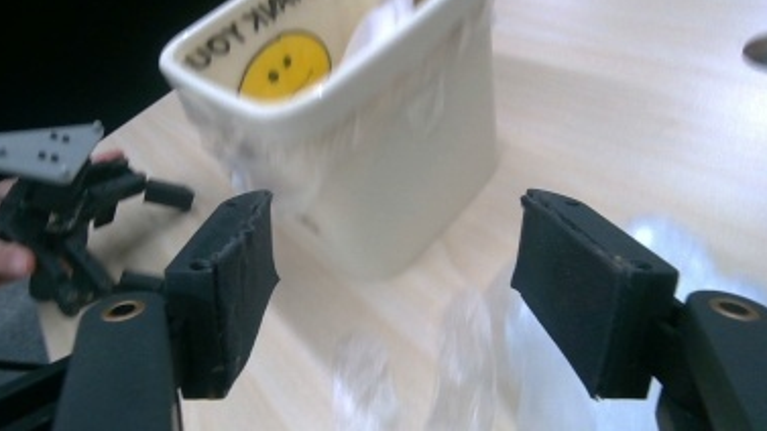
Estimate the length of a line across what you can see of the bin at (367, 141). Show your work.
True size ≈ 17.1 cm
Opposite edges: (235, 187), (488, 21)
Apparent size = √((488 - 235)² + (187 - 21)²) = 303 px
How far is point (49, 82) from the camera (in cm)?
94.4
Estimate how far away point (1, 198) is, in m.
0.301
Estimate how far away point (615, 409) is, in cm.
20.2
